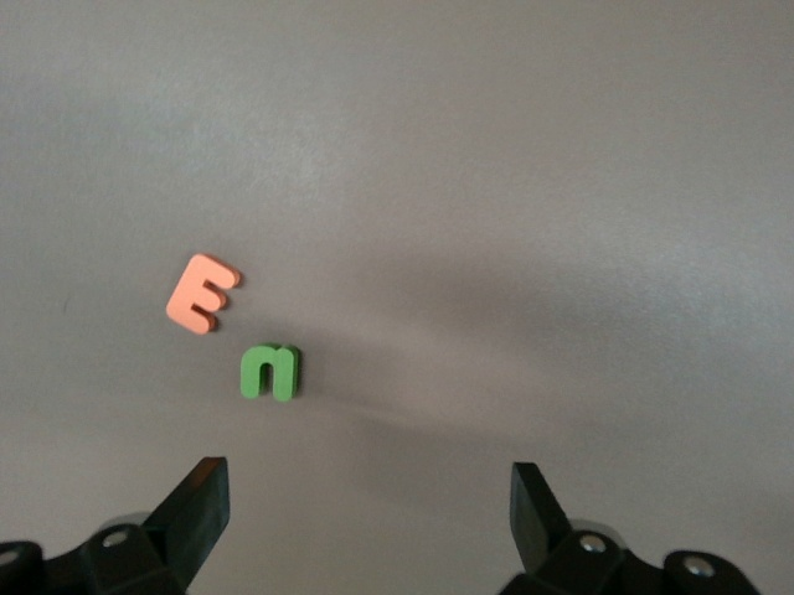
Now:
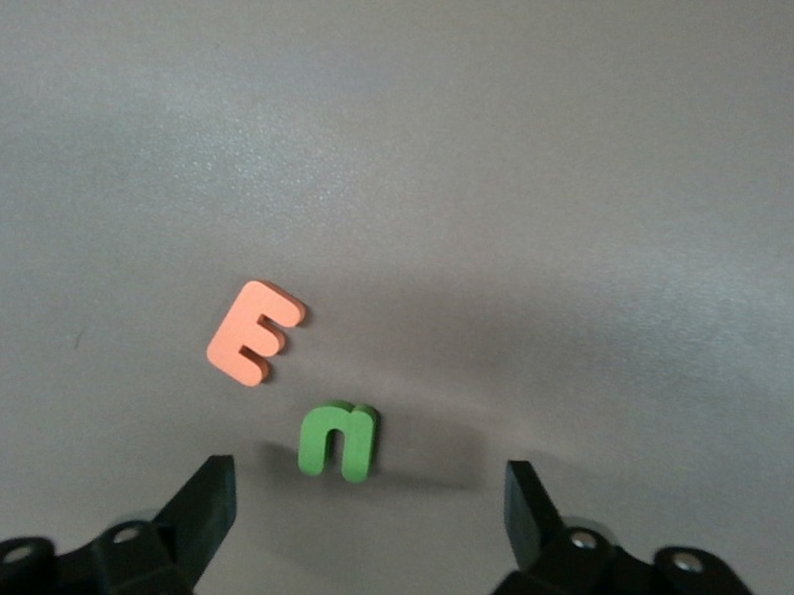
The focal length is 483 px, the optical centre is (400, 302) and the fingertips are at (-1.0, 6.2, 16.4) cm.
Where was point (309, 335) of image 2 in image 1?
[244, 294]
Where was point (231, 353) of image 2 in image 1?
[185, 310]
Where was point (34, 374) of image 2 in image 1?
[33, 334]
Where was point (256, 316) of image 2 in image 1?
[202, 281]
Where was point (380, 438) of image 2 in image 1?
[302, 368]
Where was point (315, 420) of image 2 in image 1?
[251, 357]
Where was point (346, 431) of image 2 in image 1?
[274, 364]
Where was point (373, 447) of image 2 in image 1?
[296, 375]
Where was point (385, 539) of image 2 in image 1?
[311, 443]
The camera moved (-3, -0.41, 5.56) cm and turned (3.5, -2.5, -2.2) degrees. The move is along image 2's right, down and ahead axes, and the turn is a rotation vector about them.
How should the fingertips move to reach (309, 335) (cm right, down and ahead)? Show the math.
Match in image 1: (244, 294)
Lens distortion: small
Without the rotation = (244, 294) rotated by (-3.5, 2.5, 2.2) degrees = (267, 318)
Disparity in x = 267 - 309 = -42 px
Pixels from centre = 267 - 400 = -133 px
Depth = (focal length * move right - pixels from centre * move ahead) / disparity = (483 * (-3) - (-133) * 5.56) / (-42) = (-1449 - (-739.48)) / (-42) = -709.52 / (-42) = 16.9 cm
Right of the camera = (x - centre x) * depth / focal length = (309 - 400) * 16.9 / 483 = -3.2 cm
Down from the camera = (y - centre y) * depth / focal length = (335 - 302) * 16.9 / 483 = 1.2 cm
From the fingertips = (right, down, depth) - fingertips = (-3.2, 1.2, 16.9) - (-1.0, 6.2, 16.4) = (-2.2, -5.0, 0.5) cm
Between the fingers? no
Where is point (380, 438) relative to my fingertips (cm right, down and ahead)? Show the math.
Match in image 1: (302, 368)
Lens distortion: small
Without the rotation = (302, 368) rotated by (-3.5, 2.5, 2.2) degrees = (320, 394)
Disparity in x = 320 - 380 = -60 px
Pixels from centre = 320 - 400 = -80 px
Depth = (focal length * move right - pixels from centre * move ahead) / disparity = (483 * (-3) - (-80) * 5.56) / (-60) = (-1449 - (-444.8)) / (-60) = -1004.2 / (-60) = 16.7 cm
Right of the camera = (x - centre x) * depth / focal length = (380 - 400) * 16.7 / 483 = -0.7 cm
Down from the camera = (y - centre y) * depth / focal length = (438 - 302) * 16.7 / 483 = 4.7 cm
From the fingertips = (right, down, depth) - fingertips = (-0.7, 4.7, 16.7) - (-1.0, 6.2, 16.4) = (0.3, -1.5, 0.3) cm
Between the fingers? maybe
